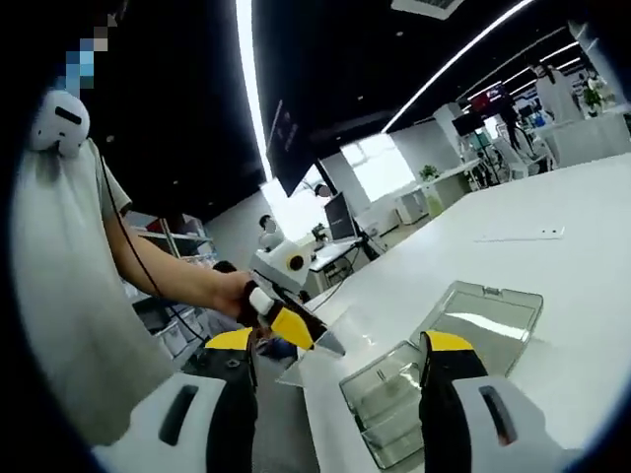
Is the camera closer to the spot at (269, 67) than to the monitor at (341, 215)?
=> nope
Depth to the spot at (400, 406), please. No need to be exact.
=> roughly 19 centimeters
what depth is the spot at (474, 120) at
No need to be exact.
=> roughly 255 centimeters
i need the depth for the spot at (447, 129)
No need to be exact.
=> roughly 460 centimeters
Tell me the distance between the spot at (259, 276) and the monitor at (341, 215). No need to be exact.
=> roughly 82 centimeters
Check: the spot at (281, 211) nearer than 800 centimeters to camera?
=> yep
